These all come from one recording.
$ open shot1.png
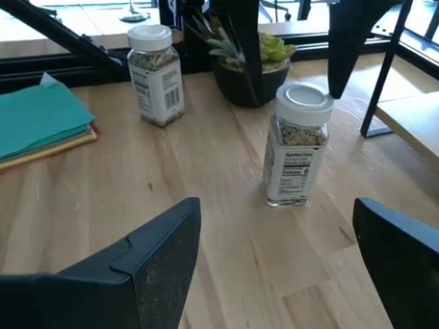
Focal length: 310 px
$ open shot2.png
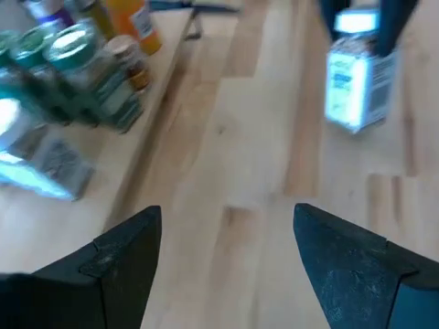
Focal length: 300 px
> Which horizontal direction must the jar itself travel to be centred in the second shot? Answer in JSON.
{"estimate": "right"}
